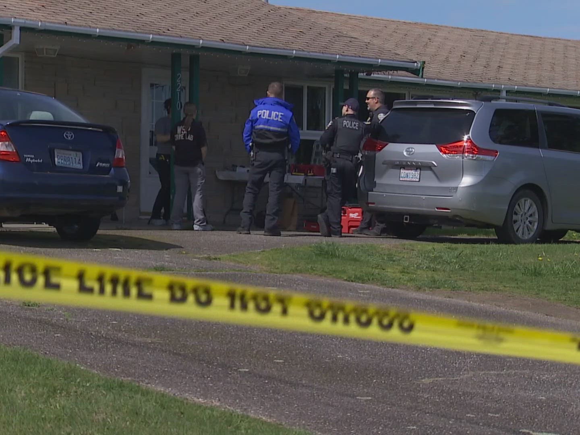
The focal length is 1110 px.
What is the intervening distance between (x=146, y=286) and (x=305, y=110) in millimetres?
14149

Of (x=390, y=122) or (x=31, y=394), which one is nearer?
(x=31, y=394)

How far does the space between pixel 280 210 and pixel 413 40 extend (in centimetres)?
1003

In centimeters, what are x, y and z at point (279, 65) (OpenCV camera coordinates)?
(-16, -232, 1688)

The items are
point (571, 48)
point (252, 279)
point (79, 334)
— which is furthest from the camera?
point (571, 48)

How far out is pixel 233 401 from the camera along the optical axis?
5.52m

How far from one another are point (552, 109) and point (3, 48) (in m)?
6.59

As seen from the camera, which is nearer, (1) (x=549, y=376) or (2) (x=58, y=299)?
(2) (x=58, y=299)

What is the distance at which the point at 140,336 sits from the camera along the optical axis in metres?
6.71

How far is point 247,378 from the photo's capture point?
600cm

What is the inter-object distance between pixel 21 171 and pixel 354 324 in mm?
4422

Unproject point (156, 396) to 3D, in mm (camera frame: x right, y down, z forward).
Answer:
(-639, 860, 5309)

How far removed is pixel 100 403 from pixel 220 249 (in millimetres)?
6442

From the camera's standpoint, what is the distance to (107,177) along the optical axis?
10.1m

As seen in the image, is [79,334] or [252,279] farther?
[252,279]

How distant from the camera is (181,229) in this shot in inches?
551

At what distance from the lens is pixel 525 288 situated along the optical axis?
10159 mm

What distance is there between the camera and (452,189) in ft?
40.9

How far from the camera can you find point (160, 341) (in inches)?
261

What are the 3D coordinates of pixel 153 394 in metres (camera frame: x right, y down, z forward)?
(-0.66, 0.86, 5.33)

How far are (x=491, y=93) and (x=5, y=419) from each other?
1722cm

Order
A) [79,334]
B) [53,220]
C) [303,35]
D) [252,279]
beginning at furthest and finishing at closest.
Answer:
[303,35] > [53,220] > [252,279] > [79,334]

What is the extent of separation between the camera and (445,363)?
22.5ft
